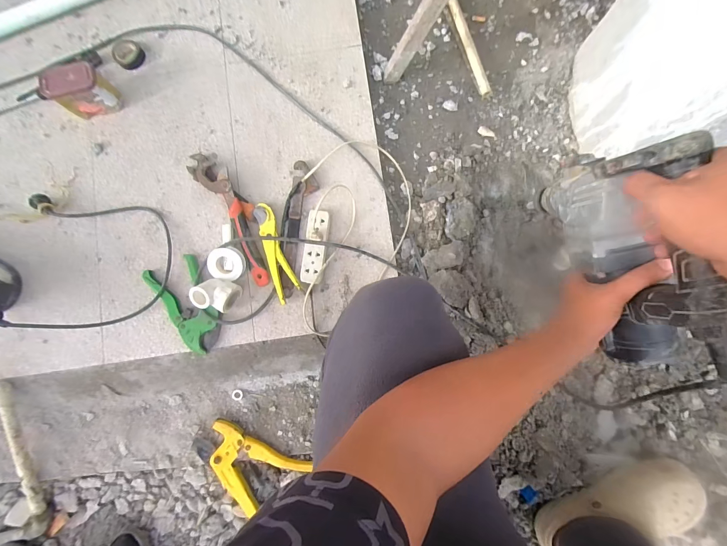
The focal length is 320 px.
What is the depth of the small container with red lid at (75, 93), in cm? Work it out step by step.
Edges: (46, 69), (119, 110)
True size parallel to the image plane ≈ 16.7 cm
Size in the image = √((119 − 46)² + (110 − 69)²) = 84 px
Depth = focal length × true size / size in the image = 320 × 16.7 / 84 = 63.6 cm
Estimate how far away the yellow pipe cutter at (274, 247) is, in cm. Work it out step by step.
Edges: (253, 210), (285, 300)
True size parallel to the image plane ≈ 19.0 cm
Size in the image = √((285 − 253)² + (300 − 210)²) = 96 px
Depth = focal length × true size / size in the image = 320 × 19.0 / 96 = 63.3 cm
